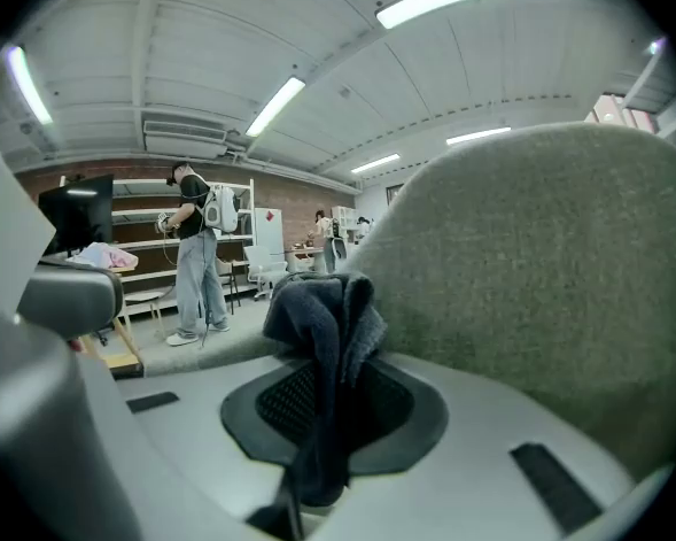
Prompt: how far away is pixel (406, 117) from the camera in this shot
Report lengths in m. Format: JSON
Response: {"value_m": 2.29}

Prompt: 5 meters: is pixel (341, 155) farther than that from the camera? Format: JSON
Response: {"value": false}

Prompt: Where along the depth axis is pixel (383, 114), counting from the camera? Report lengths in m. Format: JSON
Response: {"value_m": 2.24}

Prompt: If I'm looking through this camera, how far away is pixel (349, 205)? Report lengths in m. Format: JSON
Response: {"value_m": 5.58}

